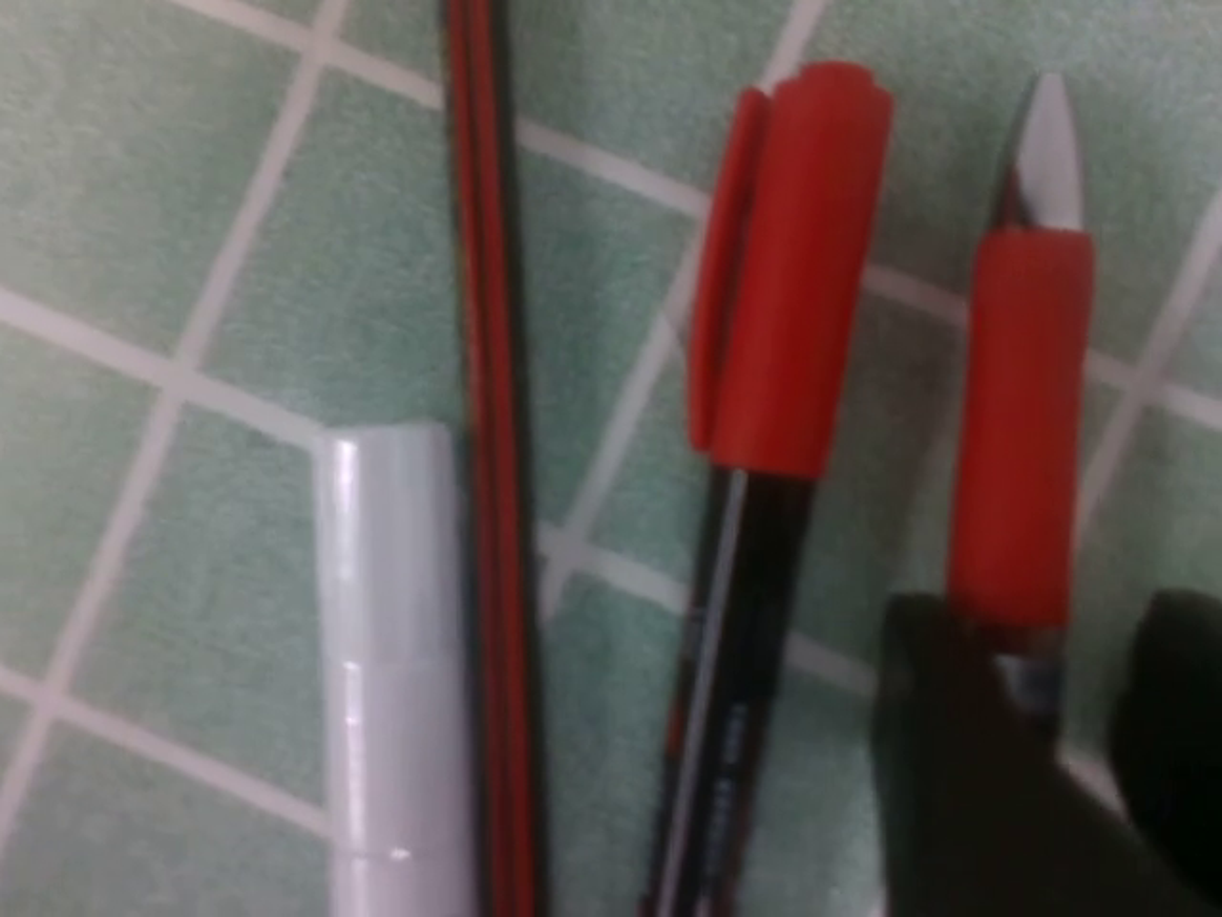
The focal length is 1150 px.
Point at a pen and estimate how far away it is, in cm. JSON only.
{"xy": [1016, 392], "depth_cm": 11.3}
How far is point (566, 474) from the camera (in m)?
0.133
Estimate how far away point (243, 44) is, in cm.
13.5
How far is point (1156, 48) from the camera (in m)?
0.126
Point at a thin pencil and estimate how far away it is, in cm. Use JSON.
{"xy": [487, 381], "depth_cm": 13.0}
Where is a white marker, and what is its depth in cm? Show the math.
Pixel: (392, 650)
Edges: (321, 673), (468, 668)
Size in pixels = √((468 − 321)² + (673 − 668)²) = 147 px
True size ≈ 1.6 cm
Depth = focal length × true size / size in pixels = 1150 × 1.6 / 147 = 12.5 cm
